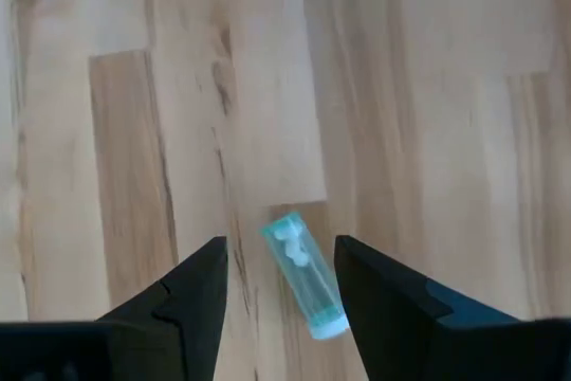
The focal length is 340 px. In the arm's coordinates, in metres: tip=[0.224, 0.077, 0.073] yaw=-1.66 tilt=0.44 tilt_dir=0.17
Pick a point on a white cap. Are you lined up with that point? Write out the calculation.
White cap: at (326, 331)
Going straight down, the gripper lands at: (291, 233)
Gap right in the image ≈ 0.019 m
Gap up in the image ≈ -0.055 m
Image right, in the arm's axes = (cos(yaw), sin(yaw)) = (cos(-1.66), sin(-1.66)) = (-0.089, -0.996)
Image up, in the arm's axes = (-sin(yaw), cos(yaw)) = (0.996, -0.089)
Move = gap right × image right + gap up × image up = 0.019 × (-0.089, -0.996) + (-0.055) × (0.996, -0.089) = (-0.056, -0.014) m
Goal = tip + move = (0.224, 0.077) + (-0.056, -0.014) = (0.168, 0.063) m
Distance to move = √((-0.056)² + (-0.014)²) = 0.058 m
Lined up (within 0.02 m)? 0.058 ≥ 0.02, so no
